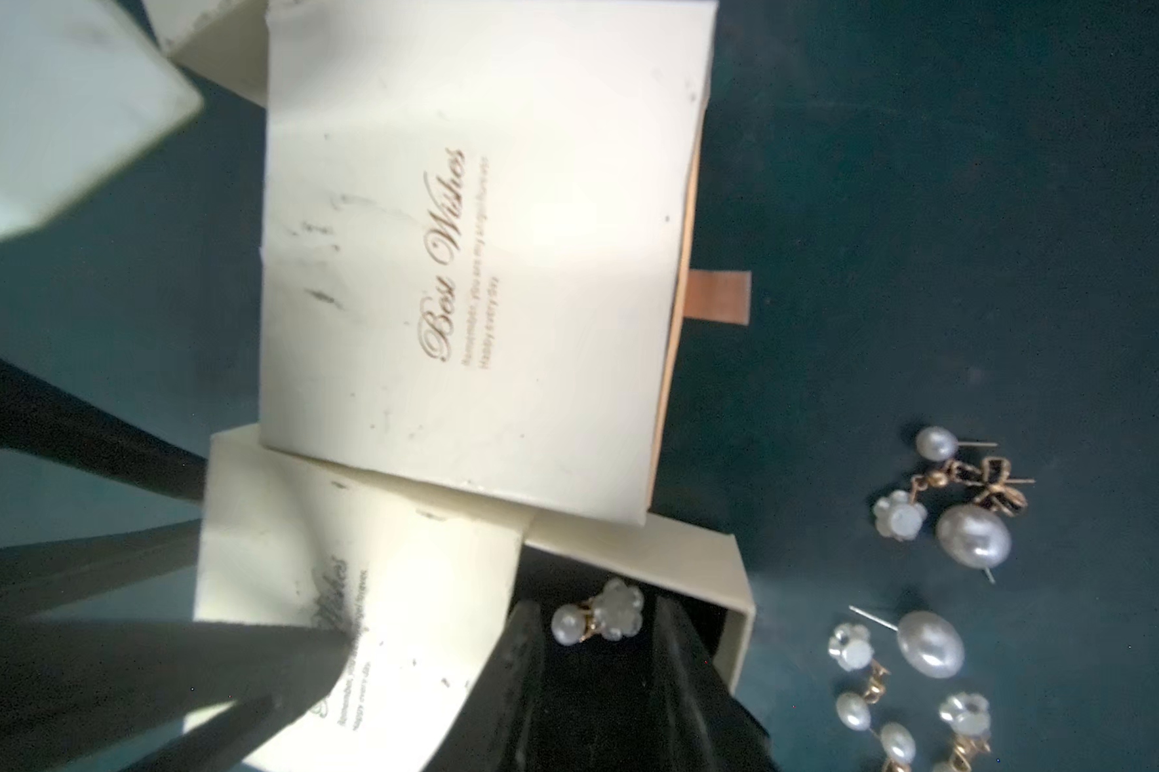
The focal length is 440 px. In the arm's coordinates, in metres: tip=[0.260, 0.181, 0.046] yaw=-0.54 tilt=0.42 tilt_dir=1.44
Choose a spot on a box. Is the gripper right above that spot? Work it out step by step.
Box: at (481, 147)
Spot straight below the gripper: (588, 606)
Error right in the image ≈ -0.019 m
Error up in the image ≈ 0.095 m
Image right, in the arm's axes = (cos(yaw), sin(yaw)) = (cos(-0.54), sin(-0.54)) = (0.858, -0.514)
Image up, in the arm's axes = (-sin(yaw), cos(yaw)) = (0.514, 0.858)
Move = error right * image right + error up * image up = -0.019 * (0.858, -0.514) + 0.095 * (0.514, 0.858) = (0.033, 0.091) m
Target = tip + move = (0.260, 0.181) + (0.033, 0.091) = (0.293, 0.272) m
Length of the move = sqrt(0.033^2 + 0.091^2) = 0.097 m
Lined up (within 0.02 m)? 0.097 >= 0.02, so no
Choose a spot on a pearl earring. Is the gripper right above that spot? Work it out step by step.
Pearl earring: at (608, 614)
Spot straight below the gripper: (588, 606)
Error right in the image ≈ 0.005 m
Error up in the image ≈ -0.001 m
Image right, in the arm's axes = (cos(yaw), sin(yaw)) = (cos(-0.54), sin(-0.54)) = (0.858, -0.514)
Image up, in the arm's axes = (-sin(yaw), cos(yaw)) = (0.514, 0.858)
Move = error right * image right + error up * image up = 0.005 * (0.858, -0.514) + (-0.001) * (0.514, 0.858) = (0.004, -0.003) m
Target = tip + move = (0.260, 0.181) + (0.004, -0.003) = (0.264, 0.178) m
Length of the move = sqrt(0.004^2 + (-0.003)^2) = 0.005 m
Lined up (within 0.02 m)? 0.005 < 0.02, so yes
